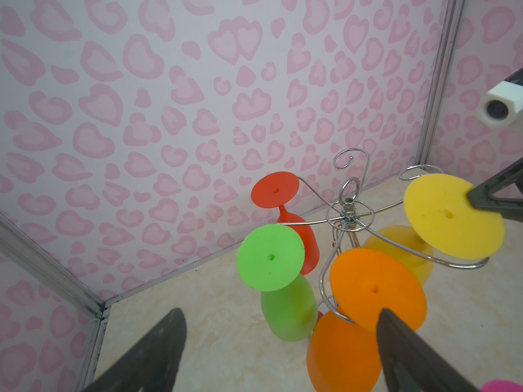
- Is the gripper currently to the right of the disc @ (464, 232), so that it must move left?
- no
- How far off is the disc @ (464, 232) from whoever took this picture? Give it in centimeters. Reply in plain English.
- From where the picture was taken, the disc @ (464, 232) is about 17.8 cm away.
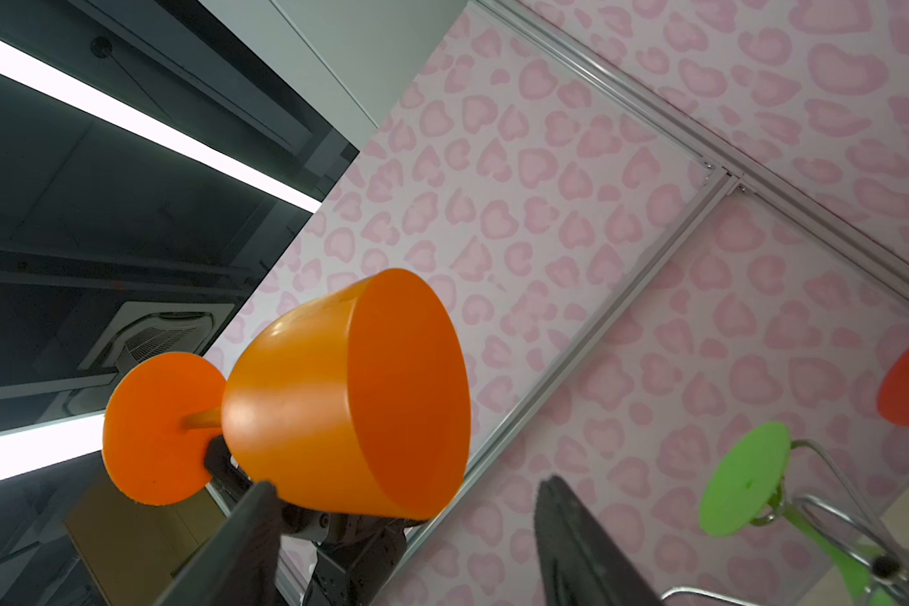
- Is the gripper currently to the right of the disc @ (154, 454), so that it must move left?
- yes
- How far off is the disc @ (154, 454) from whoever took this picture? Give it in centimeters. Reply in plain English.
- From where the picture was taken, the disc @ (154, 454) is about 23.4 cm away.
